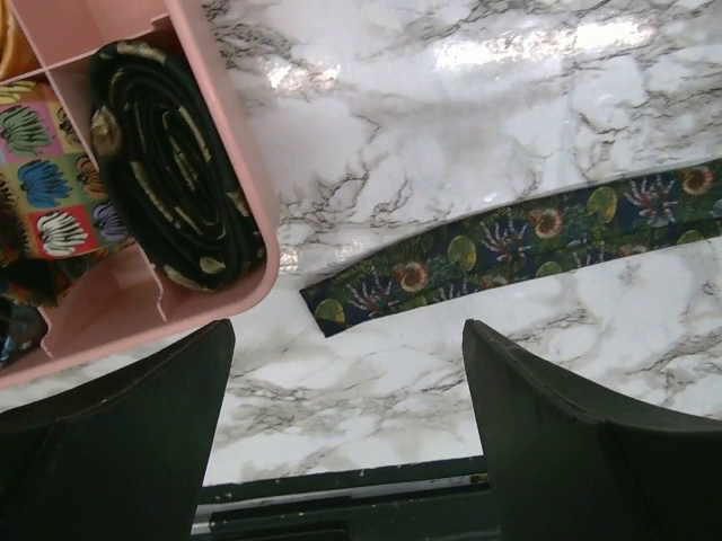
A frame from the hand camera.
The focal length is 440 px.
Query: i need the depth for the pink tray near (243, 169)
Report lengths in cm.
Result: Approximately 17.5 centimeters.
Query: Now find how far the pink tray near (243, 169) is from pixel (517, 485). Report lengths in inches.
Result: About 5.7 inches apart.
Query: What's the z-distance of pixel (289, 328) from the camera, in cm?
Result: Its depth is about 29.6 centimeters.
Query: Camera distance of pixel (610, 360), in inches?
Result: Looks like 12.5 inches.
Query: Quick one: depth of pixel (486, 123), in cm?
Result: Approximately 25.5 centimeters.
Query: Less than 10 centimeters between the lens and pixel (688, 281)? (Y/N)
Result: N
